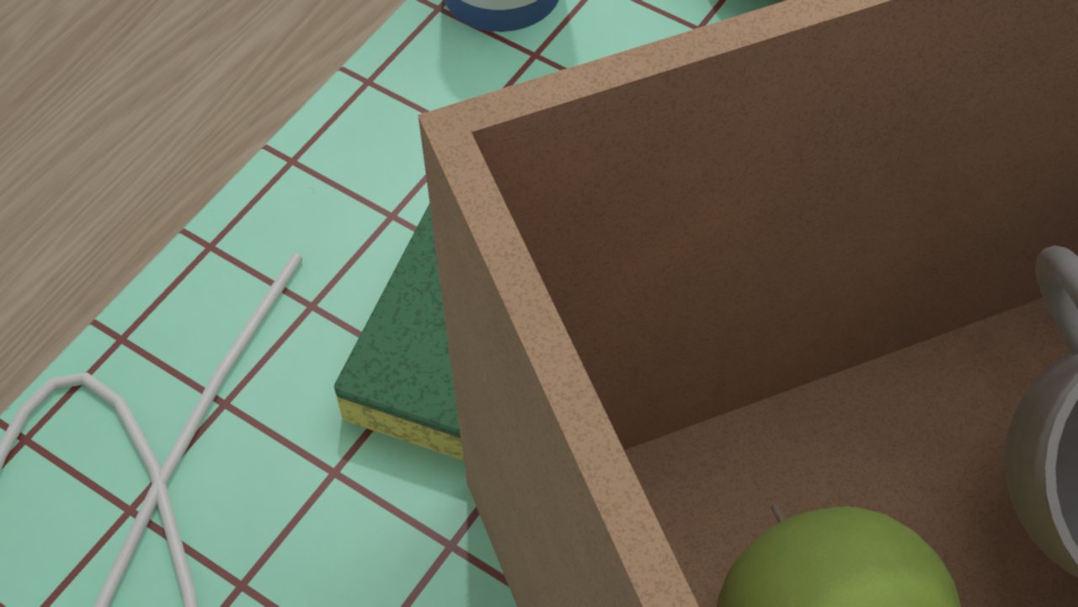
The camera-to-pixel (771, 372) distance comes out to 23 inches.
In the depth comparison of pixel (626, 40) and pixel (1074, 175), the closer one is pixel (1074, 175).
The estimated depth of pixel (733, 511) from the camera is 22 inches.
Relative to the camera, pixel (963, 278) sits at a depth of 23 inches.
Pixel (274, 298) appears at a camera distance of 25 inches.
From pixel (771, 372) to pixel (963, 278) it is 3 inches.
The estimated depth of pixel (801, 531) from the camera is 19 inches.
